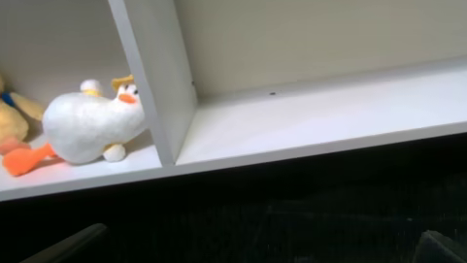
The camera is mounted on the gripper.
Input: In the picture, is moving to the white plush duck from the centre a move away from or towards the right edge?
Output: Away from
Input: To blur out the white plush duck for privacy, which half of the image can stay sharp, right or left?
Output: Right
